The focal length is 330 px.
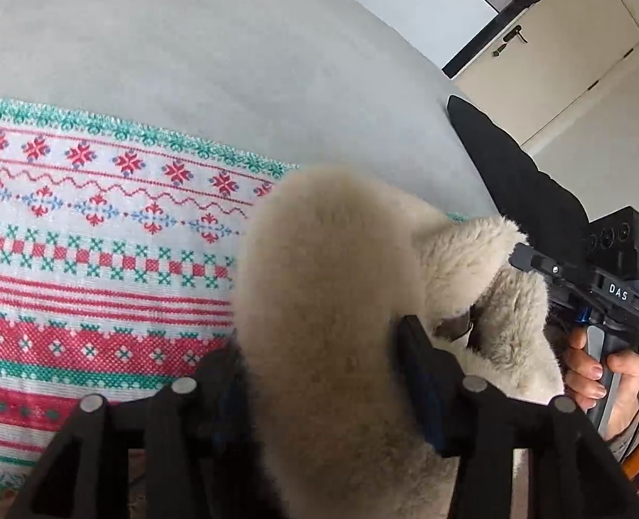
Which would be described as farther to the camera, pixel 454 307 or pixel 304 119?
pixel 304 119

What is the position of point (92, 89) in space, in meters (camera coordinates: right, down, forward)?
(-0.150, -0.108, 0.153)

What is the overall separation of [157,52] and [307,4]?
1.564 ft

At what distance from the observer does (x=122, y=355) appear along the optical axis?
11.0cm

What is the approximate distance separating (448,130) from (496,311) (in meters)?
0.468

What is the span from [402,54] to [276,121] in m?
0.682

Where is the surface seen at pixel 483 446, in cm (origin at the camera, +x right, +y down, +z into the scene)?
(3.5, 4.1, 5.6)

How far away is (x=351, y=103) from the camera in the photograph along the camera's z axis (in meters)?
0.352

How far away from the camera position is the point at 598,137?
1541mm

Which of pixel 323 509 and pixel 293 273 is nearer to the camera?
pixel 323 509

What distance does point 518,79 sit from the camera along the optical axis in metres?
1.866

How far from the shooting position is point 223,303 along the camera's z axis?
0.482ft

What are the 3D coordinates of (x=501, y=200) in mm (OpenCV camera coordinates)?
(299, -95, 471)

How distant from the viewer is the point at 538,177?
0.584 m

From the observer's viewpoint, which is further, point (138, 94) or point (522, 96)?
point (522, 96)

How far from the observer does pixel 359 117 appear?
345 millimetres

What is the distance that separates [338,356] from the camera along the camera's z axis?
0.106 meters

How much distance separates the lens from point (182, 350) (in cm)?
12.6

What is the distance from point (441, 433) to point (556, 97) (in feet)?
9.375

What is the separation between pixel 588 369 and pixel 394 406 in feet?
0.882

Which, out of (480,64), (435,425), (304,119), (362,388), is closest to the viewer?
(435,425)

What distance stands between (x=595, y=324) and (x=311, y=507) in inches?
11.60

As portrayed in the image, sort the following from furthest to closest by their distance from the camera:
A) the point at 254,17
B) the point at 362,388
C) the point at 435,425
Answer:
1. the point at 254,17
2. the point at 362,388
3. the point at 435,425
